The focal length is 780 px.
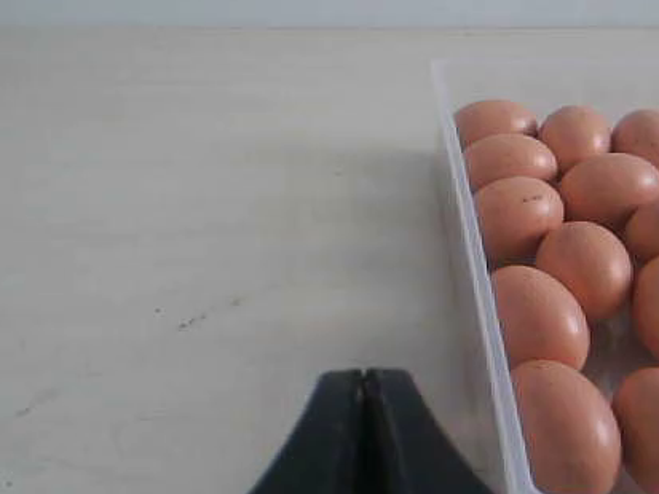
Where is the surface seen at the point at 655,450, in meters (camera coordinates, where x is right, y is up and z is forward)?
(0.116, -0.073, 0.282)

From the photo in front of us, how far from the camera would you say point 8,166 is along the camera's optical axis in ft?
1.540

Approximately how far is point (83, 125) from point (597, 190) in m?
0.322

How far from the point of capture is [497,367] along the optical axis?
0.887 ft

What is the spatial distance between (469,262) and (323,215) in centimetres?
12.6

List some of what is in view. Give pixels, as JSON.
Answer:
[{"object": "clear box", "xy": [479, 305]}]

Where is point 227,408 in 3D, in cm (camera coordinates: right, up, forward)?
(-4.2, -6.7, 32.9)

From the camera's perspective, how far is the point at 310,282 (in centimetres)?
39.2

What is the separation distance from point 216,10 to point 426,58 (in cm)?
17.7

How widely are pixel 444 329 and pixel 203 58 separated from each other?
1.097 feet

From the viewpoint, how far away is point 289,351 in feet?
1.166

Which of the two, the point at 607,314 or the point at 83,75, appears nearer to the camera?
the point at 607,314

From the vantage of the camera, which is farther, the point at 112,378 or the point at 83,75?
the point at 83,75

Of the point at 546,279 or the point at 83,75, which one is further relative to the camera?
the point at 83,75

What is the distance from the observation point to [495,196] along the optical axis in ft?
1.246

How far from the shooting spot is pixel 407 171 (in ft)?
1.562

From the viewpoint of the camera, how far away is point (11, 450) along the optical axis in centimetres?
31.1

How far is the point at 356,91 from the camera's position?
0.565 m
